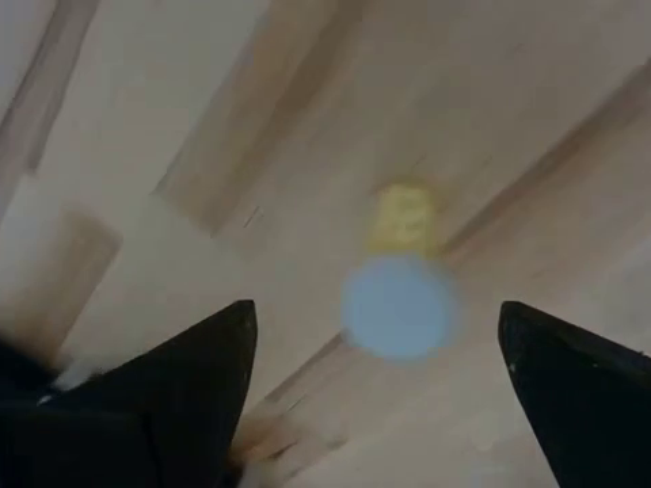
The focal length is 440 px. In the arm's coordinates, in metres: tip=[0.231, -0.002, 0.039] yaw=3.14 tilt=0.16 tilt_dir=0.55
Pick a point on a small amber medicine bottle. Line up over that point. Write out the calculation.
Small amber medicine bottle: pixel (404, 224)
Spot straight below the gripper: (383, 324)
Gap right in the image ≈ 0.004 m
Gap up in the image ≈ 0.005 m
Image right, in the arm's axes = (cos(yaw), sin(yaw)) = (cos(3.14), sin(3.14)) = (-1.000, 0.002)
Image up, in the arm's axes = (-sin(yaw), cos(yaw)) = (-0.002, -1.000)
Move = gap right · image right + gap up · image up = 0.004 · (-1.000, 0.002) + 0.005 · (-0.002, -1.000) = (-0.004, -0.005) m
Goal = tip + move = (0.231, -0.002) + (-0.004, -0.005) = (0.227, -0.007) m
Distance to move = √((-0.004)² + (-0.005)²) = 0.006 m
Lined up before moving (within 0.02 m)? 0.006 < 0.02, so yes
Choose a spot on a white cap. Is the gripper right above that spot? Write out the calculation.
White cap: pixel (402, 308)
Spot straight below the gripper: (383, 324)
Gap right in the image ≈ 0.004 m
Gap up in the image ≈ 0.009 m
Image right, in the arm's axes = (cos(yaw), sin(yaw)) = (cos(3.14), sin(3.14)) = (-1.000, 0.002)
Image up, in the arm's axes = (-sin(yaw), cos(yaw)) = (-0.002, -1.000)
Move = gap right · image right + gap up · image up = 0.004 · (-1.000, 0.002) + 0.009 · (-0.002, -1.000) = (-0.004, -0.009) m
Goal = tip + move = (0.231, -0.002) + (-0.004, -0.009) = (0.227, -0.011) m
Distance to move = √((-0.004)² + (-0.009)²) = 0.010 m
Lined up (within 0.02 m)? 0.010 < 0.02, so yes
